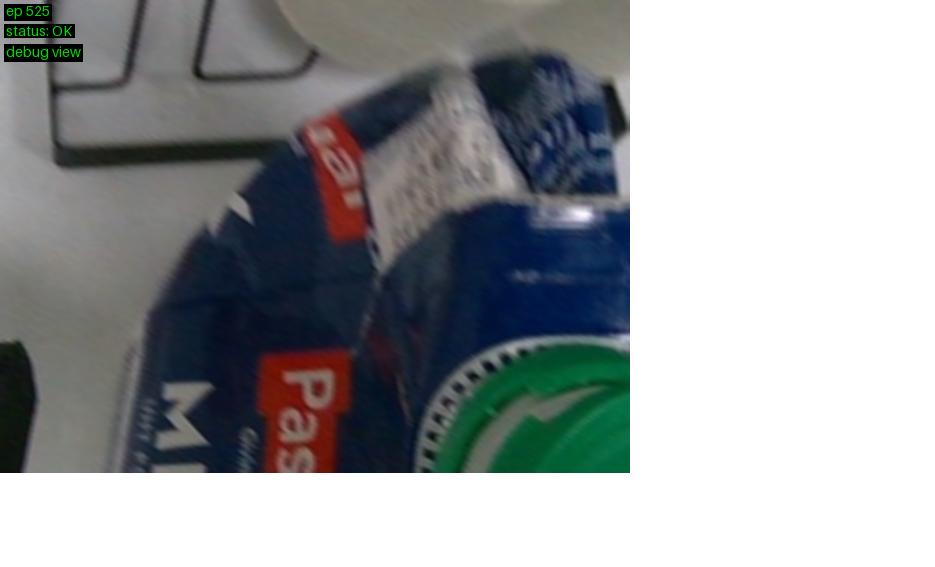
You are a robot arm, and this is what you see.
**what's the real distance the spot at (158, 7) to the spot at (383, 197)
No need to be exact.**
25 cm.

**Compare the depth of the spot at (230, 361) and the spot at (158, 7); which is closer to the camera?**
The spot at (230, 361).

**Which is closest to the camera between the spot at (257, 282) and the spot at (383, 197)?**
The spot at (383, 197).

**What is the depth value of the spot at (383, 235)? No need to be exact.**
11 cm.

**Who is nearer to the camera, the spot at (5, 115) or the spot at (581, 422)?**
The spot at (581, 422).

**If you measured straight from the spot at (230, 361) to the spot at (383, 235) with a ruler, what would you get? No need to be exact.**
5 cm.

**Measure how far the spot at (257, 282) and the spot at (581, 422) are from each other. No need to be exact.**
8 cm.

